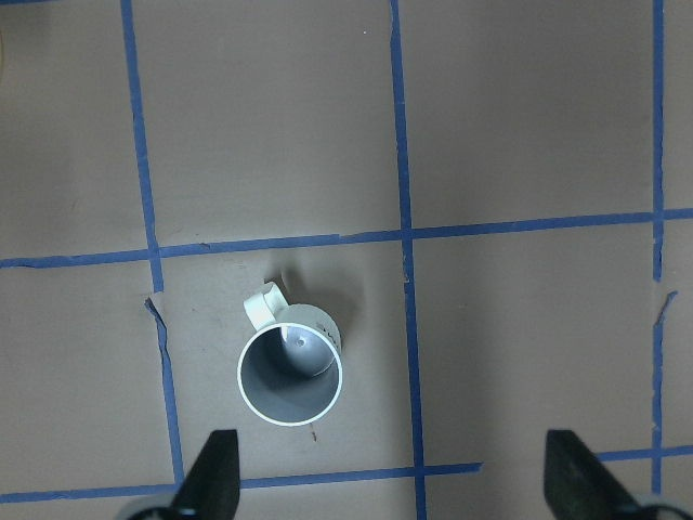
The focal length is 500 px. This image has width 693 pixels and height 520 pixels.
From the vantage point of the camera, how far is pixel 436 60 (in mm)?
455

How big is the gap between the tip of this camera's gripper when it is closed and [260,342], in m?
0.30

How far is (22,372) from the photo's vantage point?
486 mm

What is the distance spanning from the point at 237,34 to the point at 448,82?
7.71 inches

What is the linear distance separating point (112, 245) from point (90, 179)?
0.209ft

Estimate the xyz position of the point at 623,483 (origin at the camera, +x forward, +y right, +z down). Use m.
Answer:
(0.507, 0.276, 0.228)

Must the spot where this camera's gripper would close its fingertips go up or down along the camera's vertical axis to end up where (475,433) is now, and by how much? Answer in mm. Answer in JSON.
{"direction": "down", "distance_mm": 115}

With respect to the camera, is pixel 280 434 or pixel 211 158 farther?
pixel 280 434

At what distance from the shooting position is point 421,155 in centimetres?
46.5

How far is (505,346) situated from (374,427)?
152 millimetres

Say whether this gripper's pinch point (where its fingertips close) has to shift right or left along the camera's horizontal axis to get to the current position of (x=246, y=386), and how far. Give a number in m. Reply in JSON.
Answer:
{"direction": "left", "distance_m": 0.097}

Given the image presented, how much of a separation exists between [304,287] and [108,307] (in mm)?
188

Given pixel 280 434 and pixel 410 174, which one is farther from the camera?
pixel 280 434

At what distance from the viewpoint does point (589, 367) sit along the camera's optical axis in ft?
1.61

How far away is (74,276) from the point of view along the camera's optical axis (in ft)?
1.56

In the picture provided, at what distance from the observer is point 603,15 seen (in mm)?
452

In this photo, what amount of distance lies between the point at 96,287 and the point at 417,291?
1.003ft

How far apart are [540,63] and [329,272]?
27.3cm

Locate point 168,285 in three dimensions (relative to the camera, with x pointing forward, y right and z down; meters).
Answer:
(0.477, -0.174, 0.025)

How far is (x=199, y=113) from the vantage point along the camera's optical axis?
45.8 centimetres

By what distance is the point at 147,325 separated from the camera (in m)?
0.48

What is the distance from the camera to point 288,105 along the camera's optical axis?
45.8 cm

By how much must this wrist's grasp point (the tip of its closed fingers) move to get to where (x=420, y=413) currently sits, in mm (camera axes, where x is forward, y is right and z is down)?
(335, 57, 94)

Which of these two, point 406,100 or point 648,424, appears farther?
point 648,424

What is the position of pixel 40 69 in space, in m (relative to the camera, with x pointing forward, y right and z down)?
(0.452, -0.282, -0.172)
